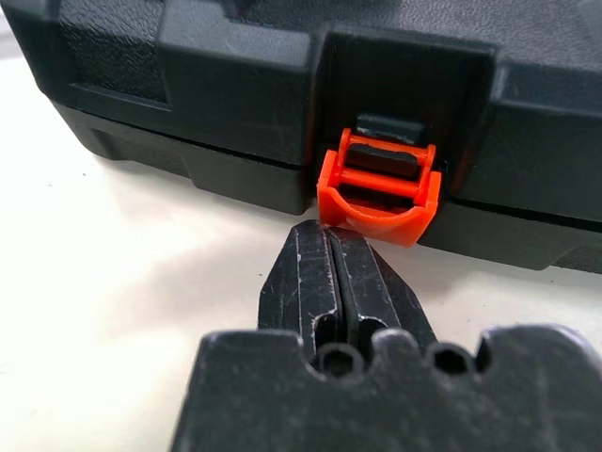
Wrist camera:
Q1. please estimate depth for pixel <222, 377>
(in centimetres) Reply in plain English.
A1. The camera sees pixel <222, 377> at a depth of 4.8 cm.

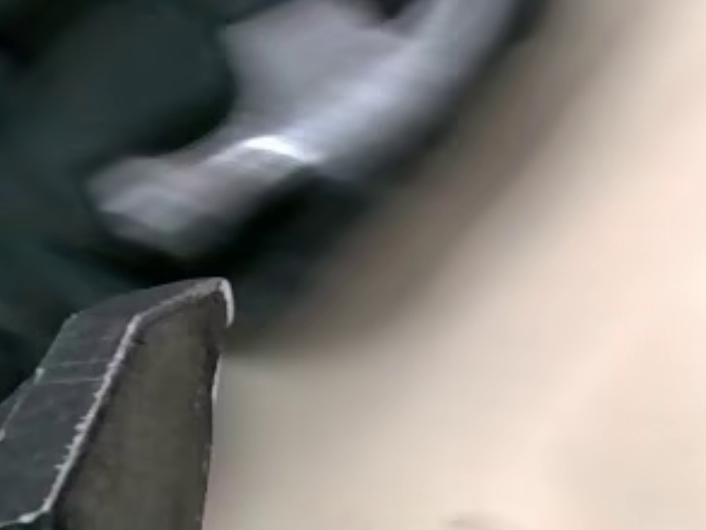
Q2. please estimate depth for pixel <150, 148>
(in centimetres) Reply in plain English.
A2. The camera sees pixel <150, 148> at a depth of 19.4 cm.

